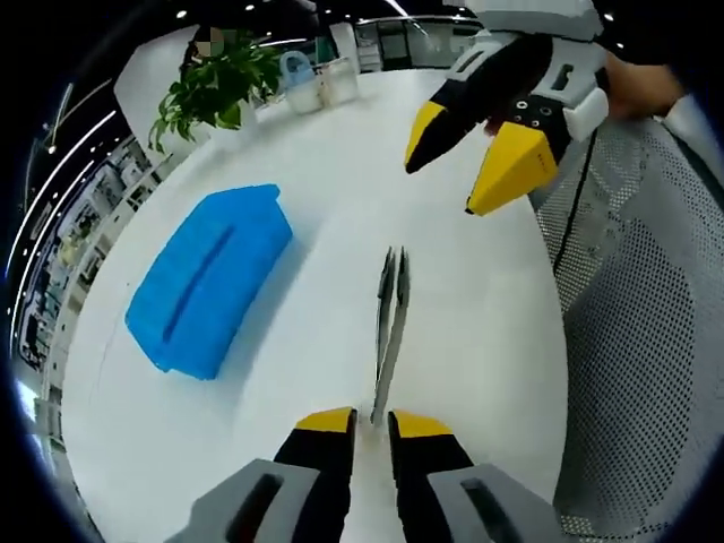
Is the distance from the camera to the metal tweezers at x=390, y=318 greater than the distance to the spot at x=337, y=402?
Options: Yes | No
Yes

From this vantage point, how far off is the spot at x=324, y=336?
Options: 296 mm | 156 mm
156 mm

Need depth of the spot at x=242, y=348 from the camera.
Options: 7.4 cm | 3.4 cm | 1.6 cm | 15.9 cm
15.9 cm

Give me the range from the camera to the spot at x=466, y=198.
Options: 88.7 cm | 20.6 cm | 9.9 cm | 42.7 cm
20.6 cm

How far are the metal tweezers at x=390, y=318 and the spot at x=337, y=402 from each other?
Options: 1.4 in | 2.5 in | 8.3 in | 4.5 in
2.5 in

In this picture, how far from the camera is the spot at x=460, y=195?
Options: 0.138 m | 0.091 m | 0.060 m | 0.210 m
0.210 m

